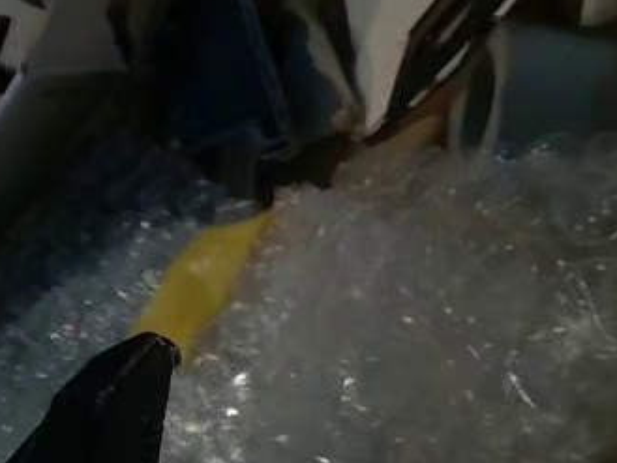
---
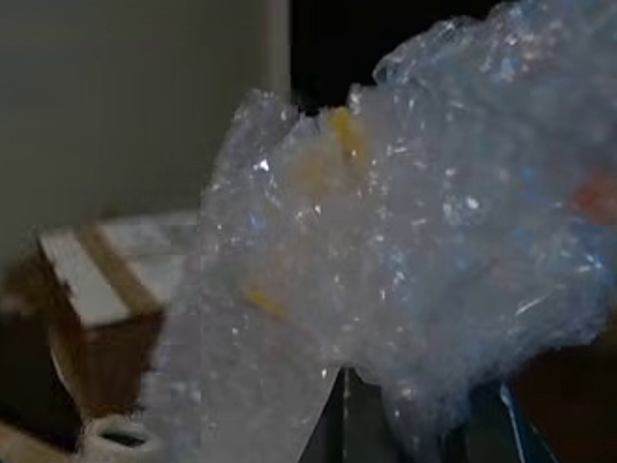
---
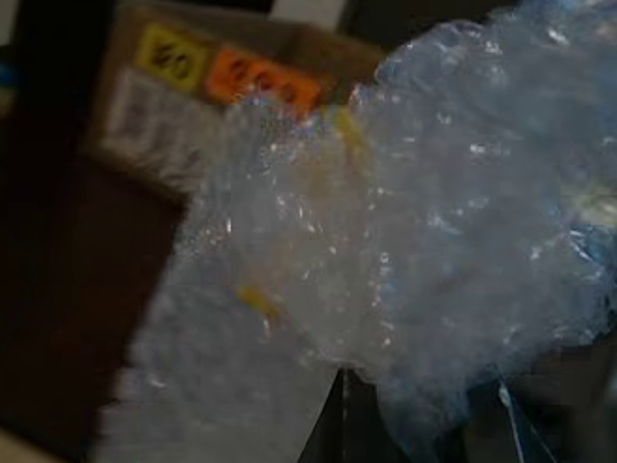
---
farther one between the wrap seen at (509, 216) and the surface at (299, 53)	the surface at (299, 53)
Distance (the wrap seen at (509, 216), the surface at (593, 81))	2 centimeters
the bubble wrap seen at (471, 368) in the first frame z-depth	10 centimeters
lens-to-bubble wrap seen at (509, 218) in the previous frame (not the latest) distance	9 centimeters
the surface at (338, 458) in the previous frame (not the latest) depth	8 centimeters
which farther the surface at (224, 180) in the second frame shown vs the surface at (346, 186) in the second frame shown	the surface at (224, 180) in the second frame shown
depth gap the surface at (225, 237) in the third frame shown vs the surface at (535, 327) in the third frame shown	5 centimeters
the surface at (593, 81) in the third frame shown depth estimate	10 centimeters
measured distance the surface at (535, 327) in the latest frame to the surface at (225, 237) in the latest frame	6 centimeters
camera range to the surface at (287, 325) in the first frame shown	13 centimeters
